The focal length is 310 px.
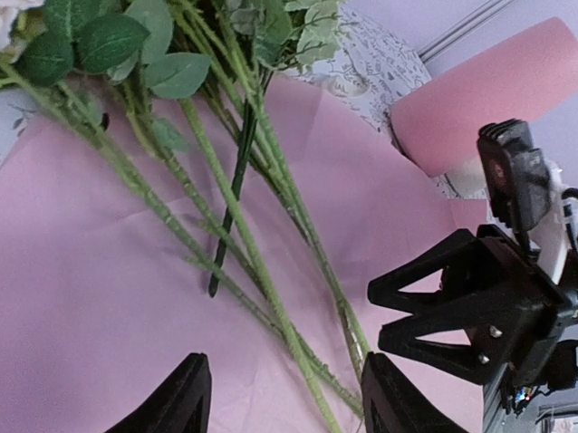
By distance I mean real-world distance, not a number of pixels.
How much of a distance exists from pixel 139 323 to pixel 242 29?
0.177 m

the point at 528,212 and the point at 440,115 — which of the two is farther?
the point at 440,115

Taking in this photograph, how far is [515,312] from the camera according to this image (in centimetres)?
11.7

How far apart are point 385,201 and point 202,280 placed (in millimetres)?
211

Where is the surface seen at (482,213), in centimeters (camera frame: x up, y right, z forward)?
(0.4, 28.0, 38.8)

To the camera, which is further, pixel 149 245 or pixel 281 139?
pixel 281 139

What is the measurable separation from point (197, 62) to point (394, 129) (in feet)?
0.959

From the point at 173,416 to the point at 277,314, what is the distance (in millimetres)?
115

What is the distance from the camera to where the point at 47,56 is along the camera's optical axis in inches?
4.42

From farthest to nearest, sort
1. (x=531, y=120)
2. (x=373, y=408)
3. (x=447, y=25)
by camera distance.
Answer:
(x=447, y=25), (x=531, y=120), (x=373, y=408)

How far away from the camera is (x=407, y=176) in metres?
0.355

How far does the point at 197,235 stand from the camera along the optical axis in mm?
178

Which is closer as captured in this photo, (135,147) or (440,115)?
(135,147)

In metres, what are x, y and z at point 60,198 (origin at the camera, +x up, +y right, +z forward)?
(0.009, -0.124, 0.136)

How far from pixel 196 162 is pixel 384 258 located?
7.45 inches

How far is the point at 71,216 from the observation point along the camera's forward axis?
13.8cm

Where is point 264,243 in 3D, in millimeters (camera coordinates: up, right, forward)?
(-18, -17, 205)

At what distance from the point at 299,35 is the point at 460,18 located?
696 mm

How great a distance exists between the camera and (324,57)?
246 millimetres

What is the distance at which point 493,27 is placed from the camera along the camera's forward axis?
0.570 meters

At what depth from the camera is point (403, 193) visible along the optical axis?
0.339 meters

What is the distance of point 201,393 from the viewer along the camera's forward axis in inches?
3.32

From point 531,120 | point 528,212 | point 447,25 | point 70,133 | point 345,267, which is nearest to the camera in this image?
point 528,212
